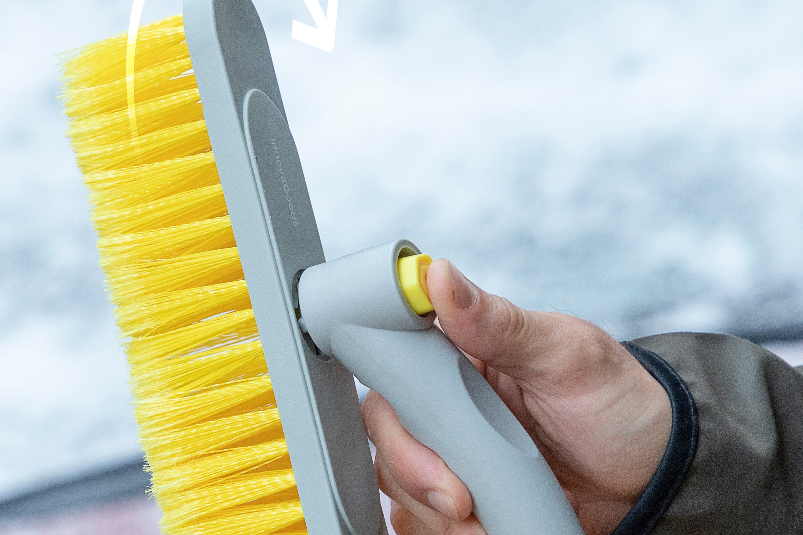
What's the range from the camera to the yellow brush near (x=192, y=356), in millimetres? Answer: Estimated at 521 millimetres.
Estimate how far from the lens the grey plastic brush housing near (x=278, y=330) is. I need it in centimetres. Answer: It's roughly 48.1 centimetres from the lens.
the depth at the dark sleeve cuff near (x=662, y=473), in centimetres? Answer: Estimated at 52.8 centimetres.
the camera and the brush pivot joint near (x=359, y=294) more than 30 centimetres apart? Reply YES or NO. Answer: YES.
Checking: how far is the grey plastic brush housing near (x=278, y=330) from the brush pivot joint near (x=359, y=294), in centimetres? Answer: It comes to 3.2 centimetres.
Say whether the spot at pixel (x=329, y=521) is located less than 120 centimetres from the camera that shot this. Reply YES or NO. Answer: YES.
